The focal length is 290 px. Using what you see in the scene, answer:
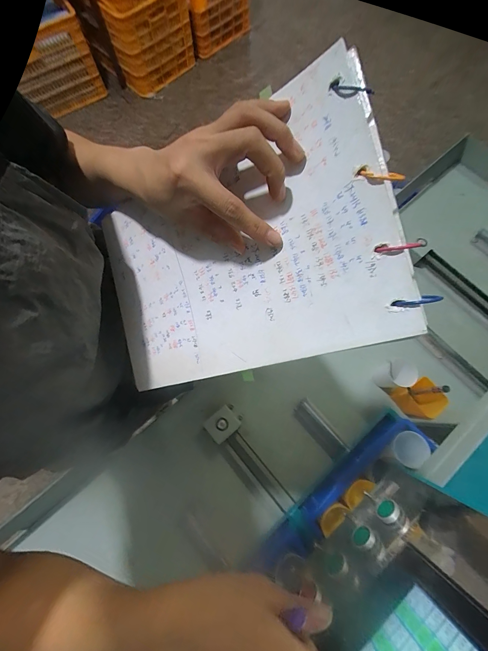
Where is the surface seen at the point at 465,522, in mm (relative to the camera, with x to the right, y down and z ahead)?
(224, 199, 295)

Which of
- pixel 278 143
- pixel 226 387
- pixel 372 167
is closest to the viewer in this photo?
pixel 372 167

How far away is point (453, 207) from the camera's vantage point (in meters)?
0.934

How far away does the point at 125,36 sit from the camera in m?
1.404

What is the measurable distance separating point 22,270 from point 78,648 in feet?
0.949

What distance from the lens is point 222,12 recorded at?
1368mm

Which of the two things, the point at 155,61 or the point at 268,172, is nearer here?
the point at 268,172

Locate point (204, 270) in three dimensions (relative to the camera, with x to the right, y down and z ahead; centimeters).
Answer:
(-3.7, -5.2, 27.6)

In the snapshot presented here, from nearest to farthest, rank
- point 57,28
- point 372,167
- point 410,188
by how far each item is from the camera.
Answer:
point 372,167
point 410,188
point 57,28

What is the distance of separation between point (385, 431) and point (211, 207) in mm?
578

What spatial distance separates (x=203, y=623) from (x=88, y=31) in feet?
7.331

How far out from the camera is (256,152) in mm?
194

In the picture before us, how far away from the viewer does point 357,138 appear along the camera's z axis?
0.190 meters

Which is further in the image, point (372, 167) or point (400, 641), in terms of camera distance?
point (400, 641)

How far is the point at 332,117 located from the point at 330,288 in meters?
0.115

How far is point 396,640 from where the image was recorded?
0.249 meters

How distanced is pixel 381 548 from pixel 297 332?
0.300 m

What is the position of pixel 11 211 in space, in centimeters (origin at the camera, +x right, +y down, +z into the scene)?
(-16.1, -7.9, 20.1)

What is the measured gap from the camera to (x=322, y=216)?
0.212 metres

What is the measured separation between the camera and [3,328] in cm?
19.6

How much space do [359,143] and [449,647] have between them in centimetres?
37.6

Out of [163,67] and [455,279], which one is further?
[163,67]

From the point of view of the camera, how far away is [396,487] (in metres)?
0.387
